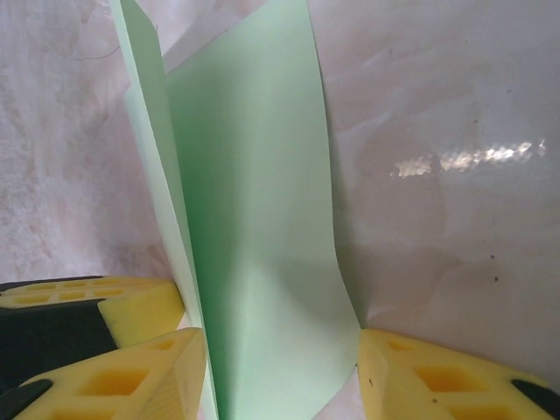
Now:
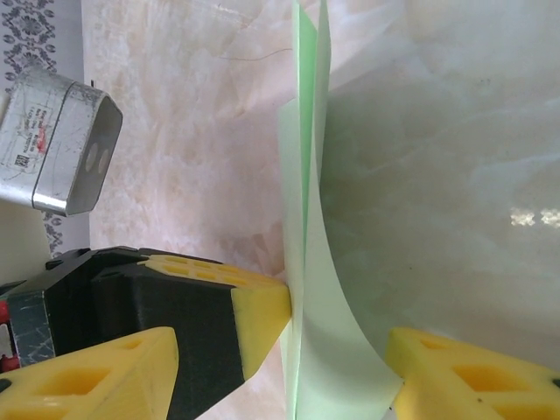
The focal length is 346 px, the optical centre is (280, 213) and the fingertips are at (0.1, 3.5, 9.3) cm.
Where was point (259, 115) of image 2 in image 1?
[121, 117]
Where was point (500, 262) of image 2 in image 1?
[358, 234]
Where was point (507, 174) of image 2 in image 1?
[346, 143]
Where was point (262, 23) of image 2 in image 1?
[100, 14]
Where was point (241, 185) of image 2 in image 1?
[123, 197]
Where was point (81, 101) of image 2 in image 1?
out of view
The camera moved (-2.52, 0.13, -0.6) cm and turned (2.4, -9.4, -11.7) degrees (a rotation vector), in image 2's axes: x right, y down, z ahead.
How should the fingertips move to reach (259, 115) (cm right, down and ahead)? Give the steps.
Match in image 1: (121, 117)
Lens distortion: small
Without the rotation = (121, 117) rotated by (-2.4, 9.4, 11.7) degrees = (206, 114)
Parallax in x = 206 - 259 = -53 px
Pixels from centre = 206 - 280 = -74 px
Depth = (focal length · move right - pixels from centre · move ahead) / parallax = (346 · (-2.52) - (-74) · (-0.6)) / (-53) = (-871.92 - 44.4) / (-53) = -916.32 / (-53) = 17.3 cm
Right of the camera = (x - centre x) · depth / focal length = (259 - 280) · 17.3 / 346 = -1.1 cm
Down from the camera = (y - centre y) · depth / focal length = (115 - 213) · 17.3 / 346 = -4.9 cm
From the fingertips = (right, down, depth) - fingertips = (-1.1, -4.9, 17.3) - (0.1, 3.5, 9.3) = (-1.2, -8.4, 8.0) cm
If I closed now, would that point be between the fingertips? no
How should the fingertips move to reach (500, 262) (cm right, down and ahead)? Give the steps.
Match in image 1: (358, 234)
Lens distortion: small
Without the rotation = (358, 234) rotated by (-2.4, 9.4, 11.7) degrees = (413, 272)
Parallax in x = 413 - 500 = -87 px
Pixels from centre = 413 - 280 = 133 px
Depth = (focal length · move right - pixels from centre · move ahead) / parallax = (346 · (-2.52) - 133 · (-0.6)) / (-87) = (-871.92 - (-79.8)) / (-87) = -792.12 / (-87) = 9.1 cm
Right of the camera = (x - centre x) · depth / focal length = (500 - 280) · 9.1 / 346 = 5.8 cm
Down from the camera = (y - centre y) · depth / focal length = (262 - 213) · 9.1 / 346 = 1.3 cm
From the fingertips = (right, down, depth) - fingertips = (5.8, 1.3, 9.1) - (0.1, 3.5, 9.3) = (5.7, -2.2, -0.2) cm
If I closed now, would that point be between the fingertips? no
